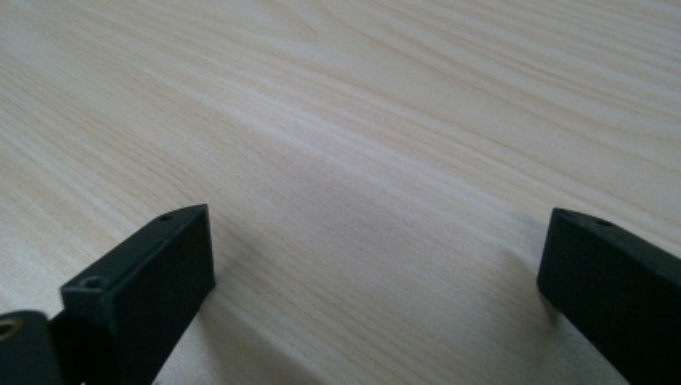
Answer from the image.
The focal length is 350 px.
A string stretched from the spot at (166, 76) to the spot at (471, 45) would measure 12 centimetres.
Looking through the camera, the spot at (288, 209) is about 11 centimetres away.
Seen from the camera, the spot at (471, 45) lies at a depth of 14 centimetres.
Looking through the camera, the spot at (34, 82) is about 13 centimetres away.
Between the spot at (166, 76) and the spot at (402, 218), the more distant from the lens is the spot at (166, 76).
